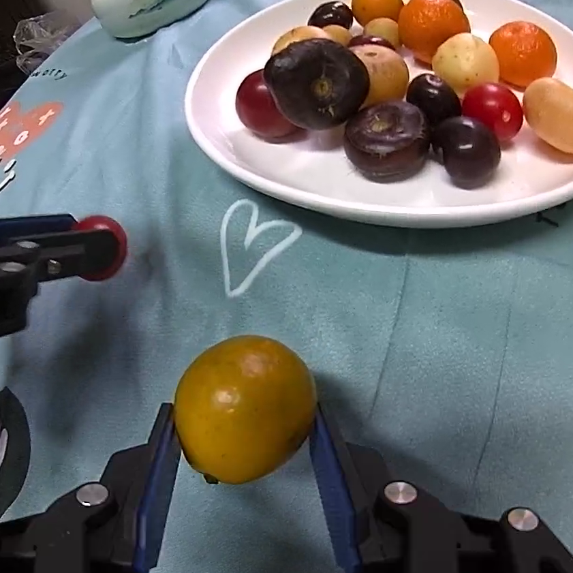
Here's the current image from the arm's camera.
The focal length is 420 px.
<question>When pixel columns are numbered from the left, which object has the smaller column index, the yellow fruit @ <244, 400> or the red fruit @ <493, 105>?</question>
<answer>the yellow fruit</answer>
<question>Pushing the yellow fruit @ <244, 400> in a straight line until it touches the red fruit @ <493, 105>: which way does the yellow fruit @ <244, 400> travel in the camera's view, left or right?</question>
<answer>right</answer>
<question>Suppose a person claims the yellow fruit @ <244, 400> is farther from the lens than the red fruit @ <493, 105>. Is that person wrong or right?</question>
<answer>wrong</answer>
